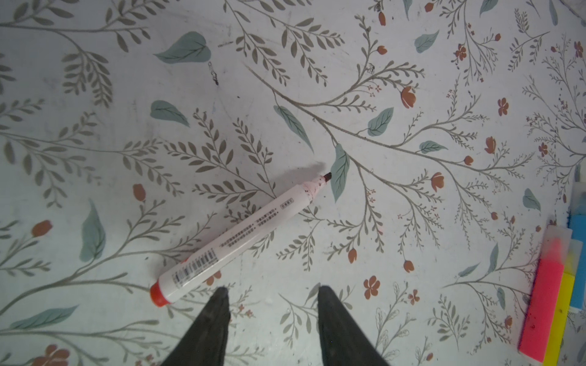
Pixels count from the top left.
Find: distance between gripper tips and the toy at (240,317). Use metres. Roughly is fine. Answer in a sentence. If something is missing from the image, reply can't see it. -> can't see it
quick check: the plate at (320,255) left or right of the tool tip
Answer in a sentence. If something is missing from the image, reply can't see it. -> can't see it
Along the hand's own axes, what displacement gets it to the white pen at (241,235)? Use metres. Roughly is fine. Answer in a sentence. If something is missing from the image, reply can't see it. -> Along the gripper's own axes, the white pen at (241,235) is offset from the fingertips by 0.02 m to the left, 0.00 m up and 0.04 m forward.
